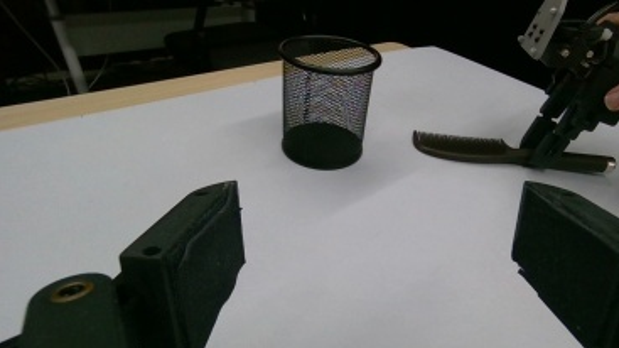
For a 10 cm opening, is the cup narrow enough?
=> Yes
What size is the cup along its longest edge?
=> 12.8 cm
